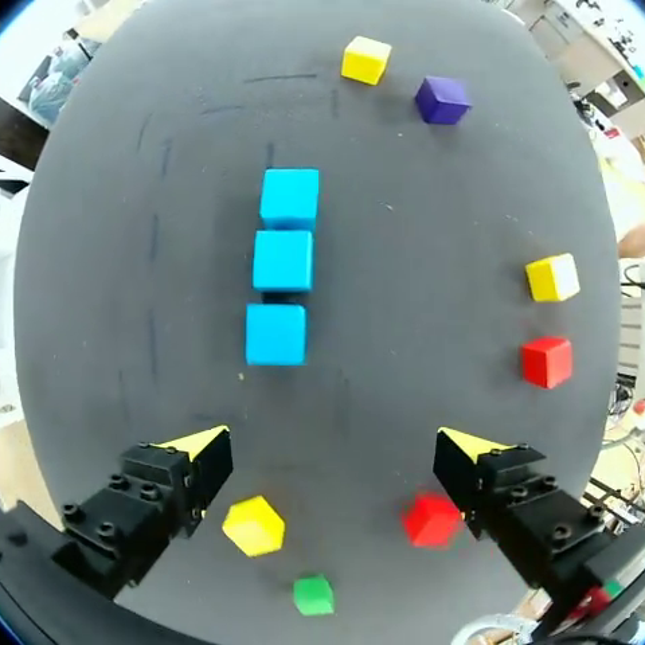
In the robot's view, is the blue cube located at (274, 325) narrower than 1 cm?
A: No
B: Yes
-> A
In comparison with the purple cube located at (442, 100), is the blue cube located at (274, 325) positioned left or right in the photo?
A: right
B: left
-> B
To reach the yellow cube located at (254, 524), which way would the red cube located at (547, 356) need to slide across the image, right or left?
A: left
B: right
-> A
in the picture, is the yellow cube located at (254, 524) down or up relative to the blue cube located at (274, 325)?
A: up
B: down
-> B
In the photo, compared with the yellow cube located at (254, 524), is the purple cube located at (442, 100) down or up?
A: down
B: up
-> B
